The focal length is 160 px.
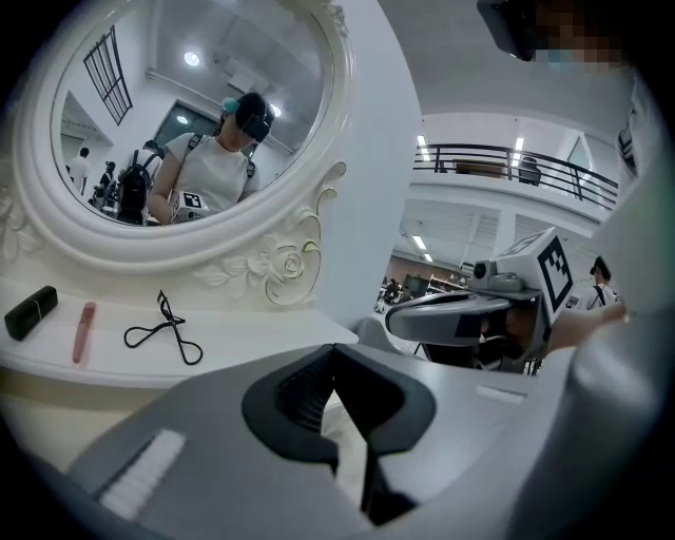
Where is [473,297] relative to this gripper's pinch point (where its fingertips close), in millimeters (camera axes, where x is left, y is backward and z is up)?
(-127, -17, 24)

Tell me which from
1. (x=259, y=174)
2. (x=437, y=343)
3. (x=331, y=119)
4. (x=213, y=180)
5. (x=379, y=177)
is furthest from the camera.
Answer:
(x=379, y=177)

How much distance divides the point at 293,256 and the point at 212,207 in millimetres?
145

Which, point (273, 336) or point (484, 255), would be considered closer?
point (273, 336)

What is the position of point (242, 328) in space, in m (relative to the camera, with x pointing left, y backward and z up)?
(0.132, -0.197, -0.085)

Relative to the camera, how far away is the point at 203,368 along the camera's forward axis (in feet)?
0.350

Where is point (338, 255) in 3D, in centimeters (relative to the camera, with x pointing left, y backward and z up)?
(-0.6, -43.2, 3.4)

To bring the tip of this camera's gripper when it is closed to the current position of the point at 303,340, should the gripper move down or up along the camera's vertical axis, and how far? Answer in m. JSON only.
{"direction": "down", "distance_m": 0.057}

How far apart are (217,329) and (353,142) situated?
484 millimetres

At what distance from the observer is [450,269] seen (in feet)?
13.254

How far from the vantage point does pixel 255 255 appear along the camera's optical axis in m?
0.230

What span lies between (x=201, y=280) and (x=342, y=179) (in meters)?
0.355

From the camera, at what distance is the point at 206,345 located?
0.135 meters

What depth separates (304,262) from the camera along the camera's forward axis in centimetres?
30.5

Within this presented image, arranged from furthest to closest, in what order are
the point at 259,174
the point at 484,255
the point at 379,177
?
1. the point at 484,255
2. the point at 379,177
3. the point at 259,174

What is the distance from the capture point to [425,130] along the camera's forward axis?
2552mm

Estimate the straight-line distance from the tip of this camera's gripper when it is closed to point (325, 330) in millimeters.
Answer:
189

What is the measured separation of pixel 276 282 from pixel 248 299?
2.14 inches

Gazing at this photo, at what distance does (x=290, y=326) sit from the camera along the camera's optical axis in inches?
10.15

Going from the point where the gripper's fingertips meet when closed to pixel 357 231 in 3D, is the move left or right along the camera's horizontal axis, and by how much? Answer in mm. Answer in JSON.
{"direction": "right", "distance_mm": 56}

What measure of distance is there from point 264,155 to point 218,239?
16.0 centimetres

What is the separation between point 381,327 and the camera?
2.292 feet

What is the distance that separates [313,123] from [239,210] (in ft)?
0.776

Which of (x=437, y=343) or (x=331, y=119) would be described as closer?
(x=437, y=343)

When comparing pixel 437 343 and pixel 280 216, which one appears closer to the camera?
pixel 437 343

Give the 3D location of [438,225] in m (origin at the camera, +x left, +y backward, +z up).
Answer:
(-2.310, -3.176, 0.977)

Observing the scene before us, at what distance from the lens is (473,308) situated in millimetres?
102
